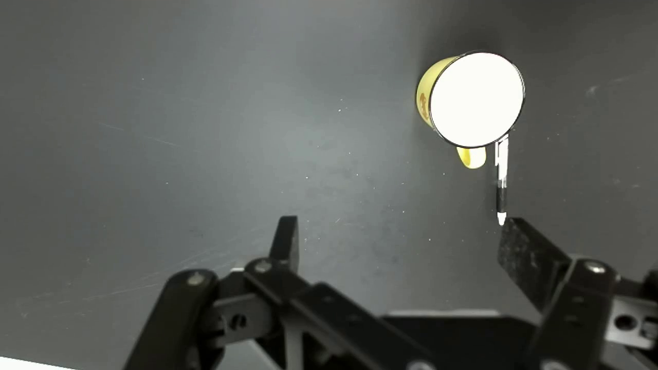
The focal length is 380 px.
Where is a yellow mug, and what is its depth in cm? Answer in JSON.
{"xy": [475, 99], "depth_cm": 37.8}
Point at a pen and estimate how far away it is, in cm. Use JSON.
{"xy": [503, 180], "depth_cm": 48.9}
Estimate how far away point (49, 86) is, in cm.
45.2
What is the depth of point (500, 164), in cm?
48.3
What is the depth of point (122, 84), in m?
0.452
